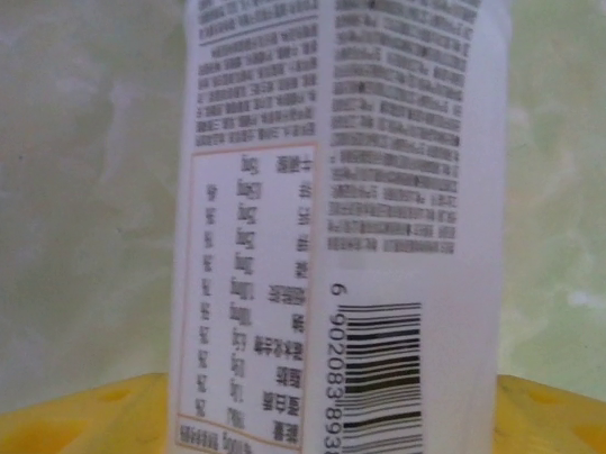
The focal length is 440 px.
- Which is at less depth: point <246, 198> or point <577, 346>? Reply in plain English.
- Measured from the camera, the closer of point <246, 198> and point <577, 346> is point <246, 198>.
- how much further back is point <602, 205> compared to point <120, 352>
No need to be exact. Reply in plain English.
- From the camera, point <602, 205> is more distant than point <120, 352> by 2 centimetres.
- I'd like to know the distance between point <120, 352> and point <156, 112>. No need to be exact. Reply in plain English.
- A straight line from point <120, 352> to point <156, 112> would be 7 centimetres long.
- Pick the farther one: point <156, 112> or point <252, 200>. Reply in plain English.
- In terms of distance to the camera, between point <156, 112> and point <252, 200> the larger belongs to point <156, 112>.
- What's the as-the-crow-flies distance from point <602, 205> to point <252, 200>? No need to be exact. Reply in plain English.
- A straight line from point <602, 205> to point <252, 200> would be 13 centimetres long.
